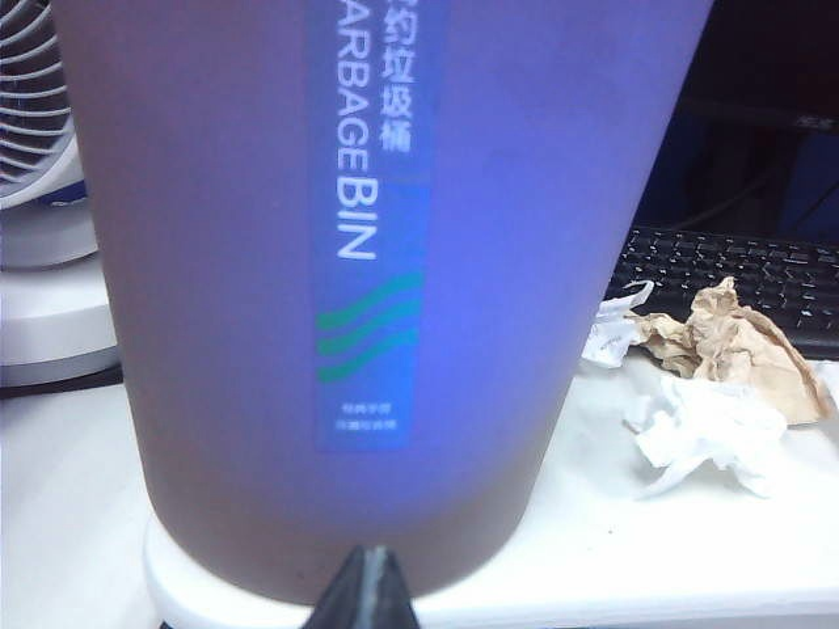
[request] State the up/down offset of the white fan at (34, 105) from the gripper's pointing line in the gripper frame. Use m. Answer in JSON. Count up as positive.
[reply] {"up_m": 0.027}
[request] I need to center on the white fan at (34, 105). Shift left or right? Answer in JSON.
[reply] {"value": "left"}
